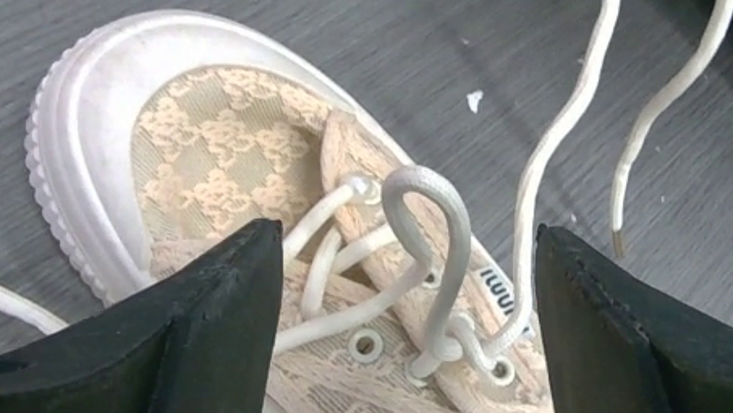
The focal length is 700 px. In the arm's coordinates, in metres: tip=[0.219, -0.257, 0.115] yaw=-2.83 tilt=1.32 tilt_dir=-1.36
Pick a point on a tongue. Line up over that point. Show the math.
Tongue: pixel (512, 410)
Spot straight below the gripper: (347, 289)
Gap right in the picture ≈ 0.041 m
Gap up in the picture ≈ -0.031 m
Picture right, in the arm's axes = (cos(yaw), sin(yaw)) = (cos(-2.83), sin(-2.83)) = (-0.952, -0.307)
Picture up, in the arm's axes = (-sin(yaw), cos(yaw)) = (0.307, -0.952)
Move = gap right × picture right + gap up × picture up = 0.041 × (-0.952, -0.307) + (-0.031) × (0.307, -0.952) = (-0.049, 0.017) m
Goal = tip + move = (0.219, -0.257) + (-0.049, 0.017) = (0.170, -0.240) m
Distance to move = √((-0.049)² + 0.017²) = 0.052 m
Lined up before the move (within 0.02 m)? 0.052 ≥ 0.02, so no
